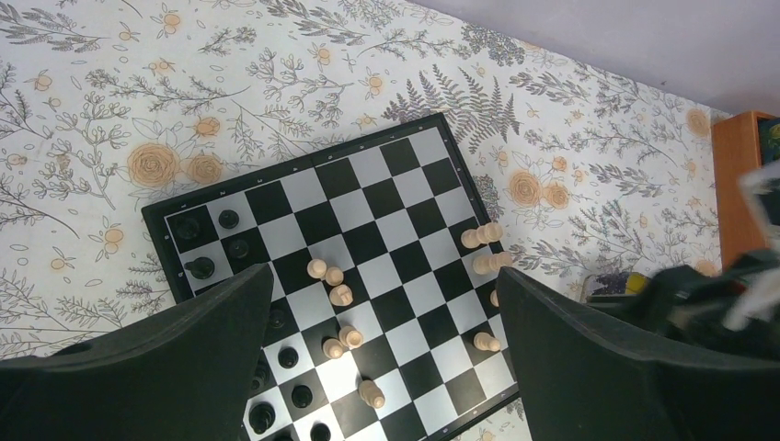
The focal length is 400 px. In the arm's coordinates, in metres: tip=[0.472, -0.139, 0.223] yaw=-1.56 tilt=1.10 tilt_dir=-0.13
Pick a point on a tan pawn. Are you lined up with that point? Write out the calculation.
Tan pawn: pixel (486, 342)
Going straight down, the gripper lands at: (324, 292)
Error right in the image ~ 0.145 m
Error up in the image ~ -0.043 m
Image right, in the arm's axes = (cos(yaw), sin(yaw)) = (cos(-1.56), sin(-1.56)) = (0.011, -1.000)
Image up, in the arm's axes = (-sin(yaw), cos(yaw)) = (1.000, 0.011)
Move = error right * image right + error up * image up = 0.145 * (0.011, -1.000) + (-0.043) * (1.000, 0.011) = (-0.041, -0.145) m
Target = tip + move = (0.472, -0.139) + (-0.041, -0.145) = (0.431, -0.284) m
Length of the move = sqrt((-0.041)**2 + (-0.145)**2) = 0.151 m
Lined up (within 0.02 m)? 0.151 >= 0.02, so no
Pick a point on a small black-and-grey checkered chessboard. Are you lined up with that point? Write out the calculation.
Small black-and-grey checkered chessboard: pixel (366, 206)
Going straight down, the gripper lands at: (324, 292)
Error right in the image ~ 0.034 m
Error up in the image ~ 0.078 m
Image right, in the arm's axes = (cos(yaw), sin(yaw)) = (cos(-1.56), sin(-1.56)) = (0.011, -1.000)
Image up, in the arm's axes = (-sin(yaw), cos(yaw)) = (1.000, 0.011)
Move = error right * image right + error up * image up = 0.034 * (0.011, -1.000) + 0.078 * (1.000, 0.011) = (0.078, -0.033) m
Target = tip + move = (0.472, -0.139) + (0.078, -0.033) = (0.550, -0.172) m
Length of the move = sqrt(0.078**2 + (-0.033)**2) = 0.085 m
Lined up (within 0.02 m)? 0.085 >= 0.02, so no
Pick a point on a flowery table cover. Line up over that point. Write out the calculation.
Flowery table cover: pixel (169, 94)
Going straight down, the gripper lands at: (324, 292)
Error right in the image ~ -0.141 m
Error up in the image ~ 0.171 m
Image right, in the arm's axes = (cos(yaw), sin(yaw)) = (cos(-1.56), sin(-1.56)) = (0.011, -1.000)
Image up, in the arm's axes = (-sin(yaw), cos(yaw)) = (1.000, 0.011)
Move = error right * image right + error up * image up = -0.141 * (0.011, -1.000) + 0.171 * (1.000, 0.011) = (0.169, 0.143) m
Target = tip + move = (0.472, -0.139) + (0.169, 0.143) = (0.641, 0.004) m
Length of the move = sqrt(0.169**2 + 0.143**2) = 0.221 m
Lined up to begin with (within 0.02 m)? 0.221 >= 0.02, so no
